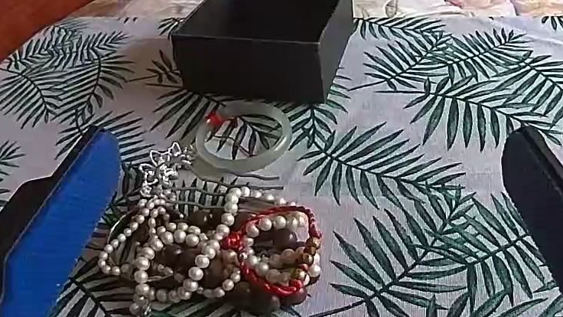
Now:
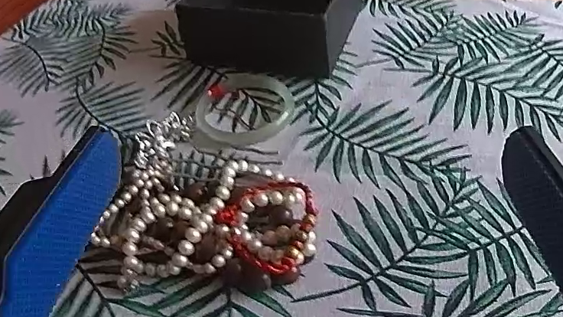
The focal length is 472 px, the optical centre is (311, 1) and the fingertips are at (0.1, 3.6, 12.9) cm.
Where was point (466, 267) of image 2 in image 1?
[465, 280]
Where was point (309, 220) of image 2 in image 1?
[313, 243]
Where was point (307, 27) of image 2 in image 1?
[301, 54]
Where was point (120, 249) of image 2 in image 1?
[131, 277]
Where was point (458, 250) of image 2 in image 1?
[457, 265]
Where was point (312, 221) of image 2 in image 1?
[316, 243]
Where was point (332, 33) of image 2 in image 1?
[325, 58]
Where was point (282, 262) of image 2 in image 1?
[290, 284]
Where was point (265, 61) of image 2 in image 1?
[261, 87]
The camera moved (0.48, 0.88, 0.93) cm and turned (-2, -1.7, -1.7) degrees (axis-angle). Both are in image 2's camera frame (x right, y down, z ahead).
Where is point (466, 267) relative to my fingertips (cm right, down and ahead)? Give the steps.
Match in image 1: (465, 280)
Lens distortion: too large to triangulate
Depth ≈ 20.1 cm
Right of the camera ≈ 7.8 cm
Down from the camera ≈ 13.4 cm
From the fingertips = (right, down, depth) - fingertips = (7.8, 13.4, 20.1) - (0.1, 3.6, 12.9) = (7.7, 9.8, 7.2) cm
Would closing now pinch that exact spot? no
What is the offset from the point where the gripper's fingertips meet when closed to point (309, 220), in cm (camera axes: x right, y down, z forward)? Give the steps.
Match in image 1: (313, 243)
Lens distortion: too large to triangulate
Depth ≈ 22.1 cm
Right of the camera ≈ -0.1 cm
Down from the camera ≈ 11.1 cm
From the fingertips = (right, down, depth) - fingertips = (-0.1, 11.1, 22.1) - (0.1, 3.6, 12.9) = (-0.2, 7.5, 9.2) cm
Would closing now pinch that exact spot? no
